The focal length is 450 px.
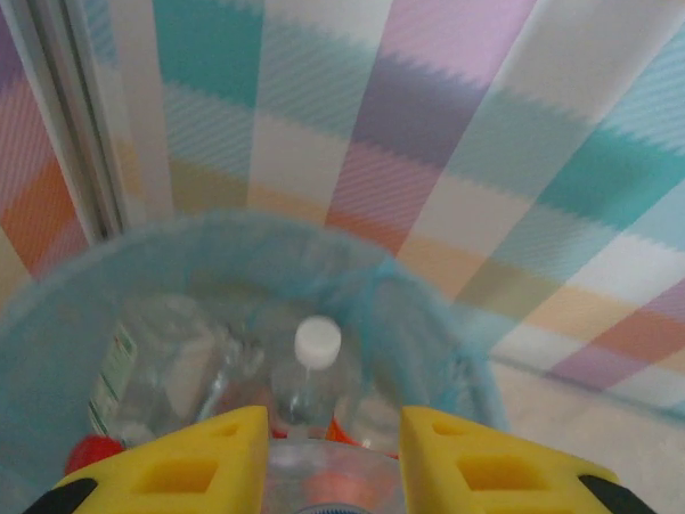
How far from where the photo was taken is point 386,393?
31.2cm

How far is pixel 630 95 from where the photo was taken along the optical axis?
31.9 cm

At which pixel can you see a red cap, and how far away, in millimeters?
(83, 453), 245 millimeters

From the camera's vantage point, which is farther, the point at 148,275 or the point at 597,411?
the point at 597,411

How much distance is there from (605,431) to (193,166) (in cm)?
59.9

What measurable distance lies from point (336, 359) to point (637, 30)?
11.51 inches

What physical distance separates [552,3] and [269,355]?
306mm

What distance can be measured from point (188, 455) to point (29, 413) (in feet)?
0.698

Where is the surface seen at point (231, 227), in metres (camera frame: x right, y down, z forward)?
(-0.070, -0.019, 0.281)

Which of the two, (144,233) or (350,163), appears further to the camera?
(350,163)

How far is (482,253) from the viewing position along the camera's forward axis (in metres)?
0.471

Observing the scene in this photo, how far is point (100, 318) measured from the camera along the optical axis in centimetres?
26.5

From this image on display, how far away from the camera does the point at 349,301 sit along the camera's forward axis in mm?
307

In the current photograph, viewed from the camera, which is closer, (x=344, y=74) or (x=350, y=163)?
(x=344, y=74)

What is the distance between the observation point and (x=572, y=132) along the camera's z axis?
0.349m

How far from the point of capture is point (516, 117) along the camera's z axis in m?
0.350

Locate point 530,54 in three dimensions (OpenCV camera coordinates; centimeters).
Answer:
(13.0, -14.0, 31.1)

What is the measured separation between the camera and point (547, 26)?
0.296m

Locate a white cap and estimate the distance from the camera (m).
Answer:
(317, 340), 0.307 m
